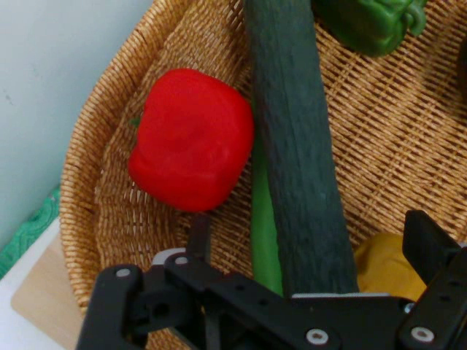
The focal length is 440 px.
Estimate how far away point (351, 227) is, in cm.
27.7
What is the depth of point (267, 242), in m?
0.247
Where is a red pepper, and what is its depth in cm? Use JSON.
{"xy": [191, 138], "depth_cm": 22.9}
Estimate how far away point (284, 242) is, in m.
0.212
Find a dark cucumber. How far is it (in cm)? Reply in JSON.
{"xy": [296, 146], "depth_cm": 21.6}
